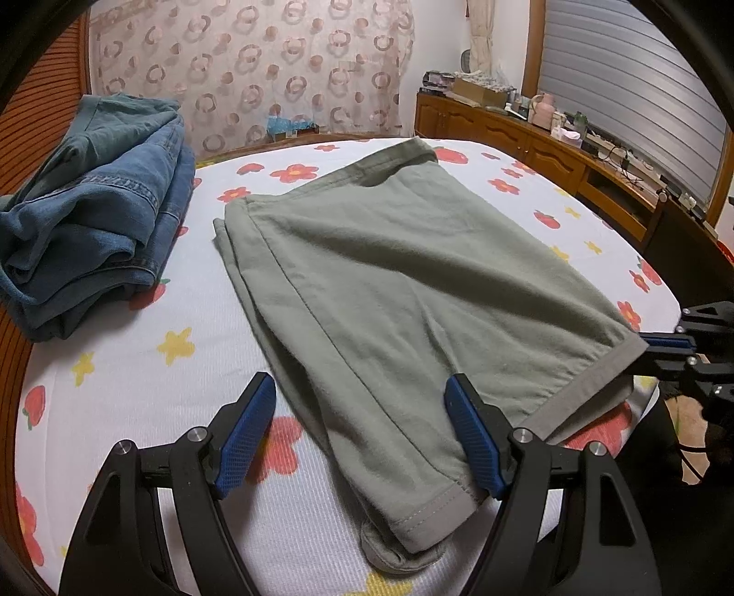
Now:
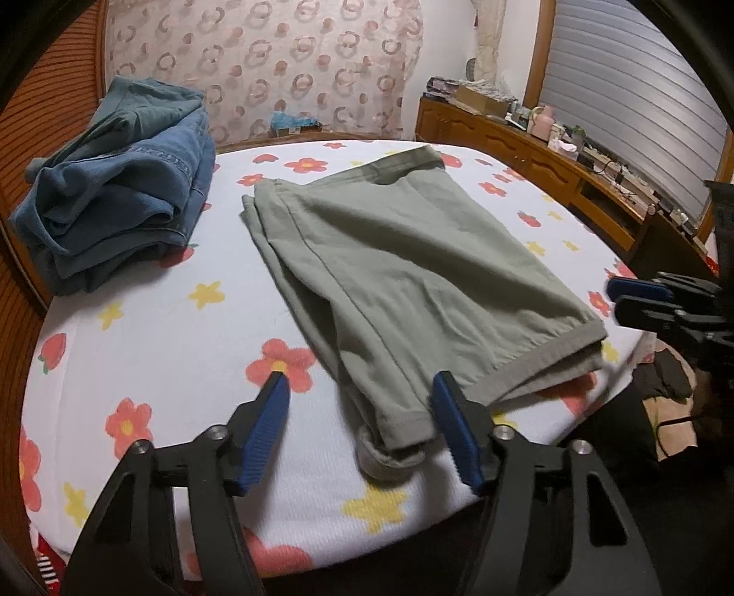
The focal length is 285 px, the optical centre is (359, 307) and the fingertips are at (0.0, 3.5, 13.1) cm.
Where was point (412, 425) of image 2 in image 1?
[429, 521]
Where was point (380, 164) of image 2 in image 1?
[366, 162]
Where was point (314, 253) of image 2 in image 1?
[292, 284]
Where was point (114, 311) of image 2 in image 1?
[86, 364]
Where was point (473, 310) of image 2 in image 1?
[489, 339]
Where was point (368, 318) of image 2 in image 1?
[359, 376]
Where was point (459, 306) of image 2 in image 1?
[472, 336]
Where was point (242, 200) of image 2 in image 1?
[214, 225]
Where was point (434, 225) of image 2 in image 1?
[433, 230]
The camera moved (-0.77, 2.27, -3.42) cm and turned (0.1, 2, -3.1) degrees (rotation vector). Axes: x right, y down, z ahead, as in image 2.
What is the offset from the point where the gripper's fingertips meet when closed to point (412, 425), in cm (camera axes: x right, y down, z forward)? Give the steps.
Same point in image 1: (429, 521)
Lens distortion: too large to triangulate
Depth ≈ 10.2 cm
Right of the camera ≈ 2.0 cm
Down from the camera ≈ 4.6 cm
Offset = (right, down, depth) - fingertips = (2.0, 4.6, 10.2) - (0.0, 3.5, 13.1) = (2.0, 1.1, -2.9) cm
Would closing now pinch that exact spot? maybe
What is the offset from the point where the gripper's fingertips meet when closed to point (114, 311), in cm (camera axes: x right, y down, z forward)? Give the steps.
Same point in image 1: (86, 364)
Lens distortion: too large to triangulate
Depth ≈ 13.9 cm
Right of the camera ≈ -16.6 cm
Down from the camera ≈ 0.3 cm
Offset = (right, down, depth) - fingertips = (-16.6, 0.3, 13.9) - (0.0, 3.5, 13.1) = (-16.6, -3.2, 0.8) cm
Would closing now pinch that exact spot? no
